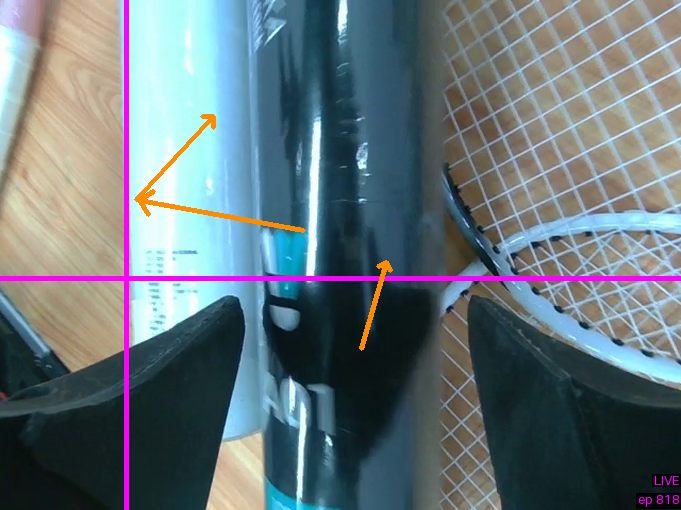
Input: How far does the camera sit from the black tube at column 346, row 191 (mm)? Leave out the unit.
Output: 125
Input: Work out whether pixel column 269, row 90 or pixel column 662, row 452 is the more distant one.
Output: pixel column 269, row 90
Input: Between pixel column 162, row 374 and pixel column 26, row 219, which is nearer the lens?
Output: pixel column 162, row 374
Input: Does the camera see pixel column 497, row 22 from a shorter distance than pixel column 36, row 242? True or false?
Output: True
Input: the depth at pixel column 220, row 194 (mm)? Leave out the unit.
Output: 177
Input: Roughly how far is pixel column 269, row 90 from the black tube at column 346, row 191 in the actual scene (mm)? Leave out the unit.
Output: 39
